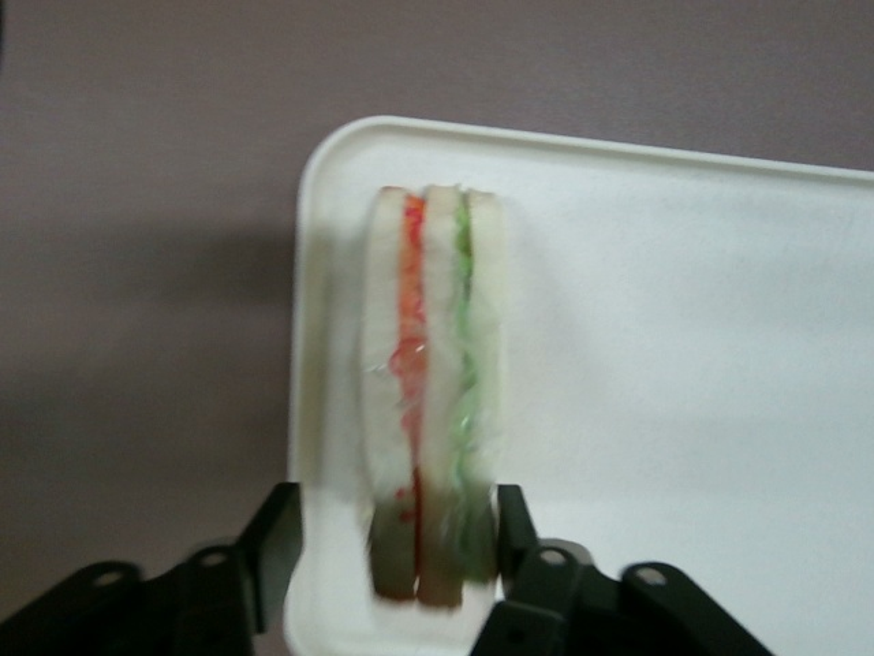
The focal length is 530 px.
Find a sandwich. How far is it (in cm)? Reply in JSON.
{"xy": [433, 436], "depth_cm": 13.9}
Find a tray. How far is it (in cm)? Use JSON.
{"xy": [682, 357], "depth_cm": 24.2}
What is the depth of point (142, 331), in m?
0.232
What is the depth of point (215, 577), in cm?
10.6
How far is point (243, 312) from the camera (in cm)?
23.1
